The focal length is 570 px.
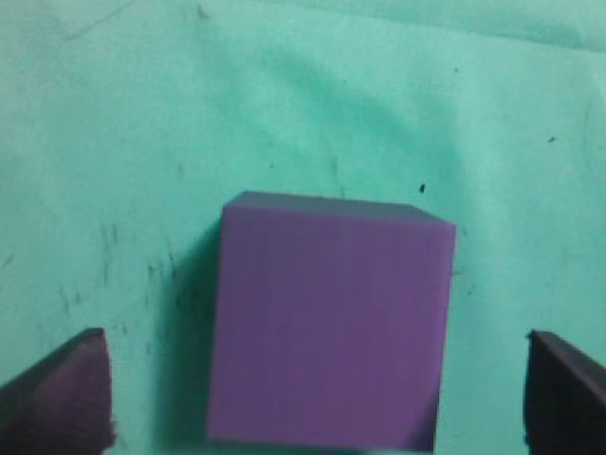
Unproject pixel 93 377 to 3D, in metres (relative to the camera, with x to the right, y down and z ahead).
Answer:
(-0.034, 0.024, 0.096)

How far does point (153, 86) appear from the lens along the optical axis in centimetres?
18.3

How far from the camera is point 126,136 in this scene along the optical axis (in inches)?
7.26

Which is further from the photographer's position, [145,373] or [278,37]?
[278,37]

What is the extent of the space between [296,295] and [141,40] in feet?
0.33

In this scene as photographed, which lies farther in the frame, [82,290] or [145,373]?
[82,290]

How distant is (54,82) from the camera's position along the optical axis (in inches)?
7.17

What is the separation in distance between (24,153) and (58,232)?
27mm

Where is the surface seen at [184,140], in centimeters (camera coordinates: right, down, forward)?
(-3.8, -2.8, 18.5)

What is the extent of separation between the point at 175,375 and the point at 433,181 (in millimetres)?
107

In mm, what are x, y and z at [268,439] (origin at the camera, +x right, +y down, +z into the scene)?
(-8, 50, 139)

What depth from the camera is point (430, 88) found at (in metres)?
0.18

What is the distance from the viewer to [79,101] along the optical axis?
7.20 inches

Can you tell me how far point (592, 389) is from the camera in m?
0.09

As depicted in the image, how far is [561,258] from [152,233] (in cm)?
13.6

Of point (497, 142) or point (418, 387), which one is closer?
point (418, 387)

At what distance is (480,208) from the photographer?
19.0 centimetres

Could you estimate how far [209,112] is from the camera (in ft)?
0.60

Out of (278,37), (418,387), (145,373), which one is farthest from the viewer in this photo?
(278,37)

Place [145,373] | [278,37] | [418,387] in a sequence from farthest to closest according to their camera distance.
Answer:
[278,37] > [418,387] > [145,373]

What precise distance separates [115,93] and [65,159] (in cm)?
2.6

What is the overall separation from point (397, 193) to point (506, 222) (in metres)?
0.04

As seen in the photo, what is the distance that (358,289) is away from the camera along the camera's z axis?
0.445ft
